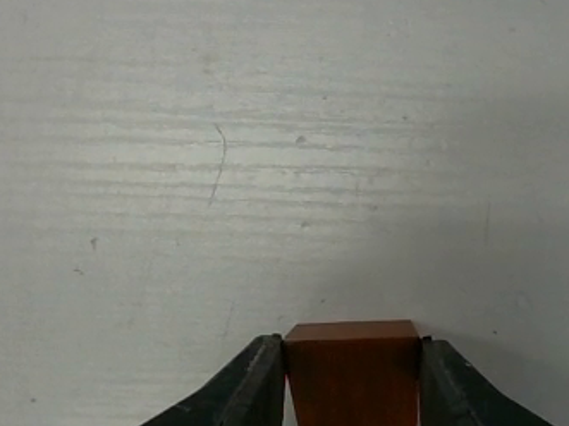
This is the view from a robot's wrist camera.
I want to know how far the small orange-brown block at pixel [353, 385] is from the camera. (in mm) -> About 152 millimetres
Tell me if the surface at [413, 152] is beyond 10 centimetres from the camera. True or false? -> True
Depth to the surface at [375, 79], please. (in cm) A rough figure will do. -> About 17 centimetres
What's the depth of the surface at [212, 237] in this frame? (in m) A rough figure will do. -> About 0.17 metres
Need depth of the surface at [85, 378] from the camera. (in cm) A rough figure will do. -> About 18 centimetres
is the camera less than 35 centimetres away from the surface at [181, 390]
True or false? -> True
